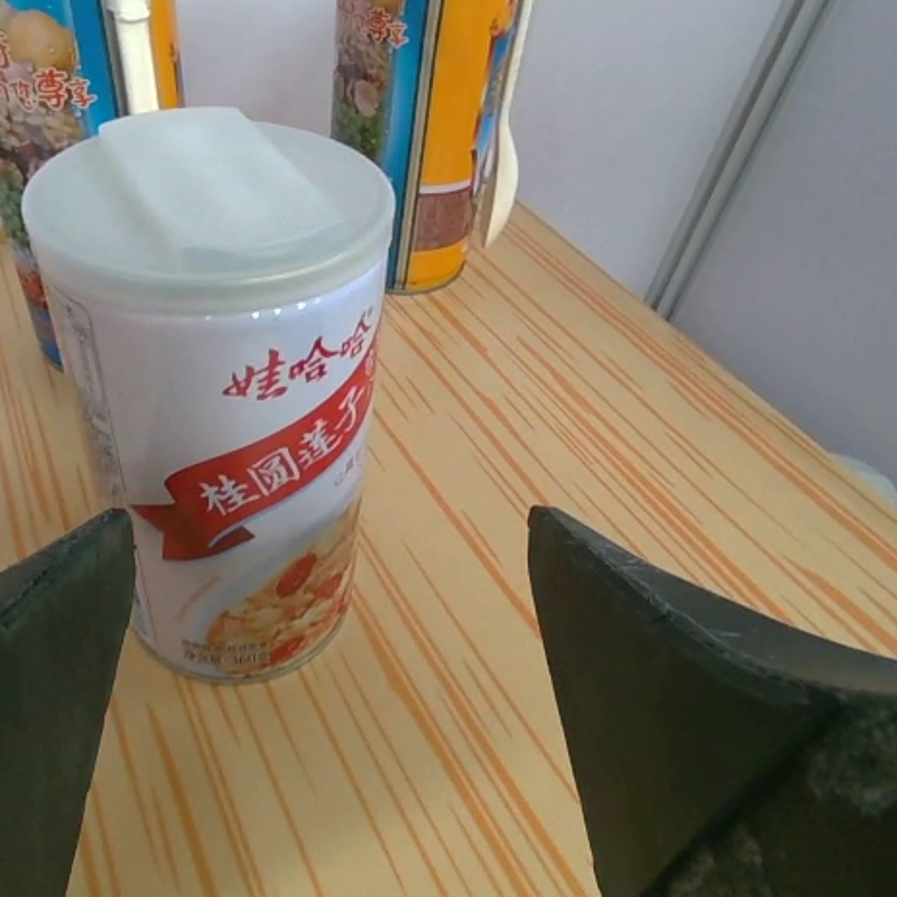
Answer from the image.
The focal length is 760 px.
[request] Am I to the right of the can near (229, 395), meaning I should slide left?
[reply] Yes
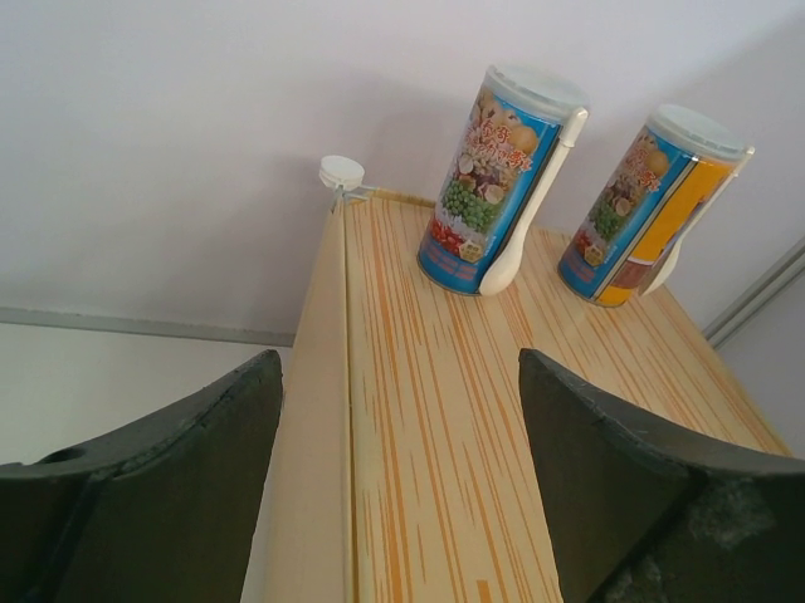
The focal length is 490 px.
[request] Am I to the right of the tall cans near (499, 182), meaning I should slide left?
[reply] No
